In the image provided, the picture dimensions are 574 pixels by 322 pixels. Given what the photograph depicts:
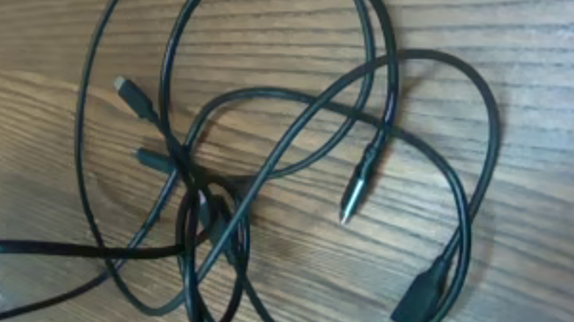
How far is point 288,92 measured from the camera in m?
0.326

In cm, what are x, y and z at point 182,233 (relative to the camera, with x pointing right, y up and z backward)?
(-6.1, -4.2, -35.3)

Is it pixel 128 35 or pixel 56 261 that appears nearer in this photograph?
pixel 128 35

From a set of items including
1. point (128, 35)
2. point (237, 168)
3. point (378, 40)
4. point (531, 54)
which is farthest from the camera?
point (128, 35)

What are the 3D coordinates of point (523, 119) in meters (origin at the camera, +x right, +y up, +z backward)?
(0.098, 0.018, -0.283)

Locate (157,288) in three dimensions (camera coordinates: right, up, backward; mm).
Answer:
(-79, -77, -367)

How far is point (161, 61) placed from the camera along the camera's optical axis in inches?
14.27

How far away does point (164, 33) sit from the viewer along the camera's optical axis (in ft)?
1.186

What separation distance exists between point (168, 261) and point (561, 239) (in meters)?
0.203

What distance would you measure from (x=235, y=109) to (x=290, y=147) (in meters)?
0.039

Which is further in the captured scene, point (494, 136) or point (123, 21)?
point (123, 21)

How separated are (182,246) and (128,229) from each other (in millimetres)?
45

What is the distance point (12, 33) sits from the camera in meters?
0.420

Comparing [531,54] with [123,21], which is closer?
[531,54]

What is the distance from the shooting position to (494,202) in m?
0.288

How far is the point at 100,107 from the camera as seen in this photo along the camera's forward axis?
384 mm

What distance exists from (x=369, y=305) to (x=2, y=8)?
0.325 m

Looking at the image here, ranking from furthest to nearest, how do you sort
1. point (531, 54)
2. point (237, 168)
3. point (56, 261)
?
point (56, 261) → point (237, 168) → point (531, 54)

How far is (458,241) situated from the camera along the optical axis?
293 millimetres

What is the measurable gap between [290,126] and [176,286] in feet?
0.411

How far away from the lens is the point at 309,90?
1.060 ft

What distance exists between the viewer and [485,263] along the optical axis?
0.952 feet

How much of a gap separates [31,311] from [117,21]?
212mm
